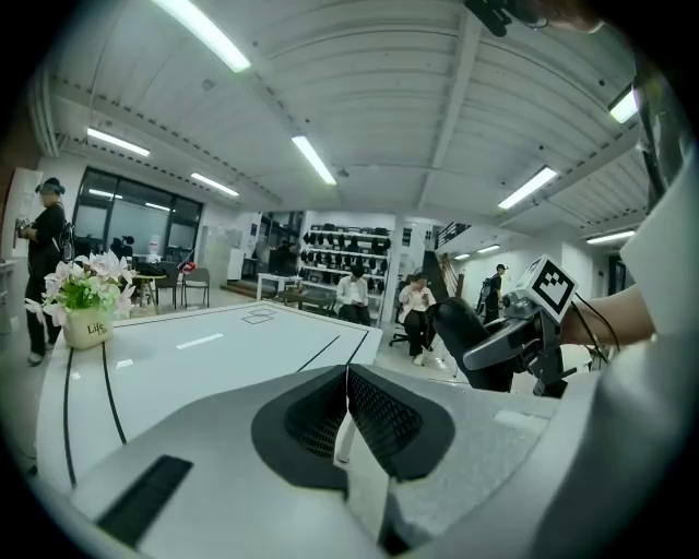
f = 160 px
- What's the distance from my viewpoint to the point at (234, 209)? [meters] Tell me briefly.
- I'd estimate 4.54 m.
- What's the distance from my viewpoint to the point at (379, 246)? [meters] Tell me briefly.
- I'd estimate 3.31 m.
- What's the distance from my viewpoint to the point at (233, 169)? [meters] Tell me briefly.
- I'd estimate 2.72 m.
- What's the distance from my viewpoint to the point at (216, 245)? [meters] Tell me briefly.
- I'd estimate 4.07 m.
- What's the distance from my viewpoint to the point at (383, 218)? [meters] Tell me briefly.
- I'd estimate 4.40 m.
